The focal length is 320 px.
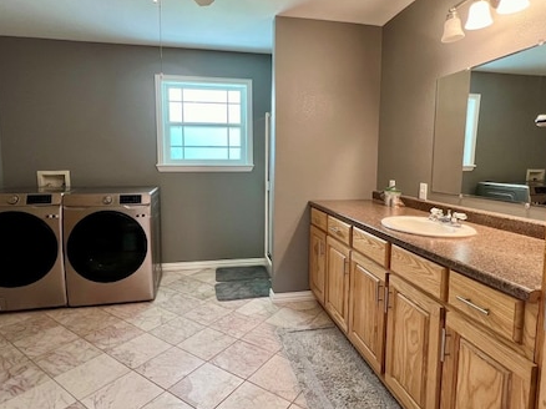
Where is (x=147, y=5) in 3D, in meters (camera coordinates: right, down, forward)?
(-0.97, -1.54, 2.41)

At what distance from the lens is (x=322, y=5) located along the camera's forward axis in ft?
7.81

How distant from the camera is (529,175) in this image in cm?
155

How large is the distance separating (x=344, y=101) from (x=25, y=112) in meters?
3.13

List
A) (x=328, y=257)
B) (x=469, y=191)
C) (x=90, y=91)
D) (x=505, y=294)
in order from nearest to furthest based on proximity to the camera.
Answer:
(x=505, y=294) → (x=469, y=191) → (x=328, y=257) → (x=90, y=91)

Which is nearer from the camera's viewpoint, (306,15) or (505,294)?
(505,294)

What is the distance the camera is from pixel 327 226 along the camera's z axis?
2.44 metres

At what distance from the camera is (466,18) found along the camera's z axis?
1.83 m

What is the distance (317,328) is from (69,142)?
302cm

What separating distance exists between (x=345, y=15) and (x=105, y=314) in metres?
3.13

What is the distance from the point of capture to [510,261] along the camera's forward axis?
3.78 feet

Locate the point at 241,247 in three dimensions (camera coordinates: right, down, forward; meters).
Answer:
(-0.37, 0.50, 3.81)

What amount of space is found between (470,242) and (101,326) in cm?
254

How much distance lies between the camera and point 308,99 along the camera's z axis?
8.79 feet

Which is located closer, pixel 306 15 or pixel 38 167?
pixel 306 15

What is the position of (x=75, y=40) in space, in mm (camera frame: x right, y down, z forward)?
(-1976, -1649, 3150)

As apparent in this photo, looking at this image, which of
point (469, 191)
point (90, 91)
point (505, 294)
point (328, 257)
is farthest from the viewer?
point (90, 91)

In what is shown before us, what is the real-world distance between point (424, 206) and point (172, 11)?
8.06ft

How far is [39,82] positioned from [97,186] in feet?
3.78

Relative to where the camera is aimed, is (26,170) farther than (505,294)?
Yes

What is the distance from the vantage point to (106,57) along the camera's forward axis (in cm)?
324

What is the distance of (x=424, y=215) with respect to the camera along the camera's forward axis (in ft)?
7.15

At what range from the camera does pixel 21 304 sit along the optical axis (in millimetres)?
2672
